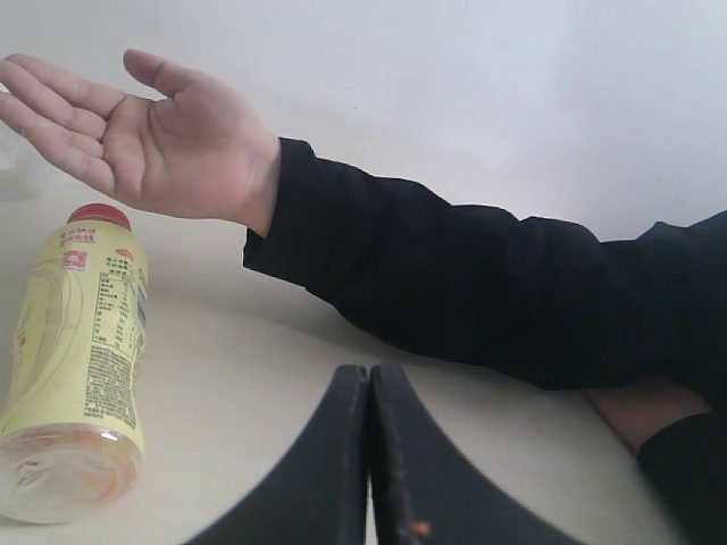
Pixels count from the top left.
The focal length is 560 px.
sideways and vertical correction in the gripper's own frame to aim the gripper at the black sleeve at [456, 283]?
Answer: Move the gripper 6.5 centimetres right and 8.1 centimetres down.
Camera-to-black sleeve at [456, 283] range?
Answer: That's 38.2 centimetres.
